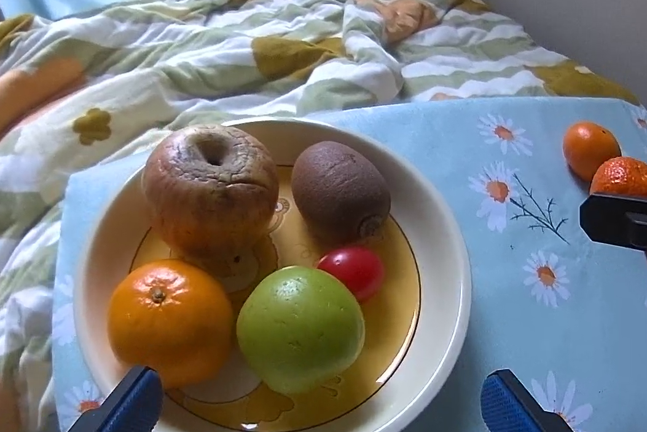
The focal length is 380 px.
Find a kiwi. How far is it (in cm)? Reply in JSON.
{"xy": [340, 193], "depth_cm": 19.1}
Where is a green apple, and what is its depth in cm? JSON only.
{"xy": [300, 328], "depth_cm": 13.9}
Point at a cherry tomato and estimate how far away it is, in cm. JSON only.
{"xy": [352, 271], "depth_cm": 17.8}
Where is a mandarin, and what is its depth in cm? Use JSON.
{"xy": [628, 181], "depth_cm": 10.5}
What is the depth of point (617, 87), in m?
0.52
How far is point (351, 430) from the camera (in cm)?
14.8
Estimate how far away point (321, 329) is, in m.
0.14
